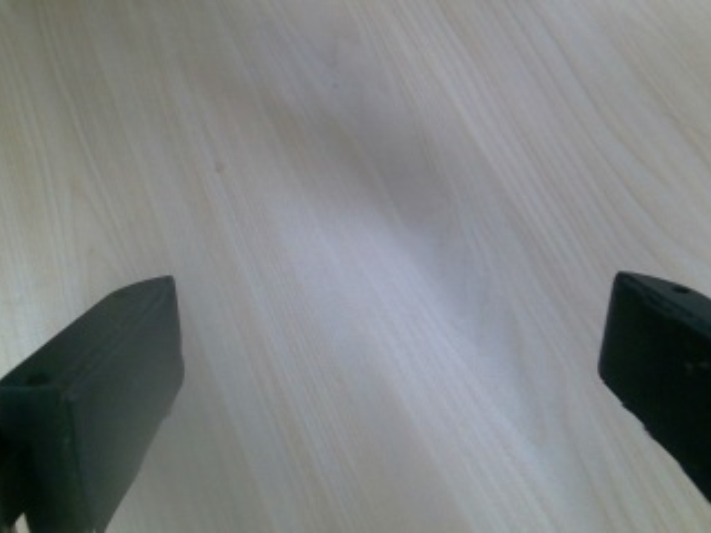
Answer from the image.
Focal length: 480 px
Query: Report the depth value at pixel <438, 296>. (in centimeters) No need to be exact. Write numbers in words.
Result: twenty-five centimetres
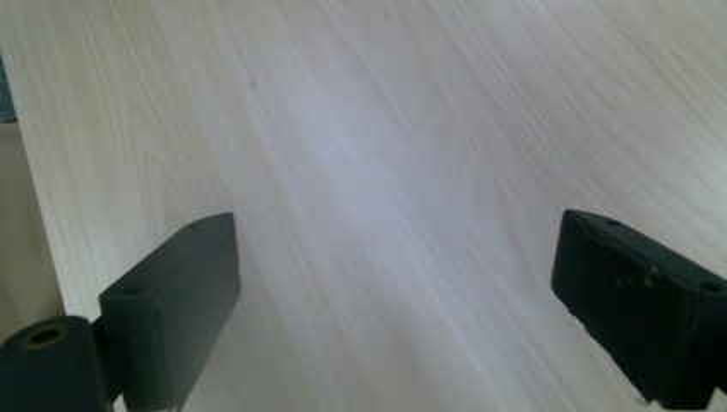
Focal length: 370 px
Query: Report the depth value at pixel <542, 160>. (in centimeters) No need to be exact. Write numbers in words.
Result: twenty-three centimetres
